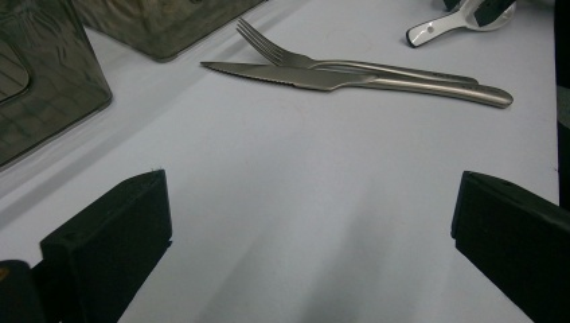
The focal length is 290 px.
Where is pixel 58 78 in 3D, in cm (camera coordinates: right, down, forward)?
(-11.7, -4.2, 14.9)

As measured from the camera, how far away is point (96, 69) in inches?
6.51

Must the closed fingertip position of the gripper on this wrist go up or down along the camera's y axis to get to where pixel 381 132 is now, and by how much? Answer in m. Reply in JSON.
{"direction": "up", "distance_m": 0.025}

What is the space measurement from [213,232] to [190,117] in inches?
3.12

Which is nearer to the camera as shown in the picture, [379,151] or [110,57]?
[379,151]

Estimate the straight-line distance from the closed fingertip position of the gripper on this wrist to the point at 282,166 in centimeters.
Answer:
5.6

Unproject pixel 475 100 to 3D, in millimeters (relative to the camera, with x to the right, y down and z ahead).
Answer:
(142, -45, 214)

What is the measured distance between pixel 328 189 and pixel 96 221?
0.117 m

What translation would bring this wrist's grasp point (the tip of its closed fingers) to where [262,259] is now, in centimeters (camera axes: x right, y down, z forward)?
(-2.0, 3.9, 2.2)

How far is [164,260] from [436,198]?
0.476 ft

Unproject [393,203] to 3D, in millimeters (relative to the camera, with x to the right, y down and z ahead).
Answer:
(60, 23, 158)

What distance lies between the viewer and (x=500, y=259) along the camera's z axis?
71mm

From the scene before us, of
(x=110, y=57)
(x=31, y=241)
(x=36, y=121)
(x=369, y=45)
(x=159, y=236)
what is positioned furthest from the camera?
(x=369, y=45)

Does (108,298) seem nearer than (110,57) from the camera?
Yes

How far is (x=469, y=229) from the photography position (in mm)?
79

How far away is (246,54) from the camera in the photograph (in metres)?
0.230

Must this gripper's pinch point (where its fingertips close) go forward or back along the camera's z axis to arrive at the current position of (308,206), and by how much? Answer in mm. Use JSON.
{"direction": "forward", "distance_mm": 40}

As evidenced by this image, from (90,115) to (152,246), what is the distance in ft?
0.435

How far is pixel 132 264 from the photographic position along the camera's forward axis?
0.073 m

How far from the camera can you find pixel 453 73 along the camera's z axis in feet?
0.785

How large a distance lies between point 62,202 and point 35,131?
4.4 cm

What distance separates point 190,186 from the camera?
0.154 meters

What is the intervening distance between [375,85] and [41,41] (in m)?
0.197

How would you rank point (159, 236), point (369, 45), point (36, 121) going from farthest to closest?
point (369, 45)
point (36, 121)
point (159, 236)

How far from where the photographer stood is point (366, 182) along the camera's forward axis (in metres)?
0.165

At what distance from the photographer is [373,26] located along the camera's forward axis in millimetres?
275
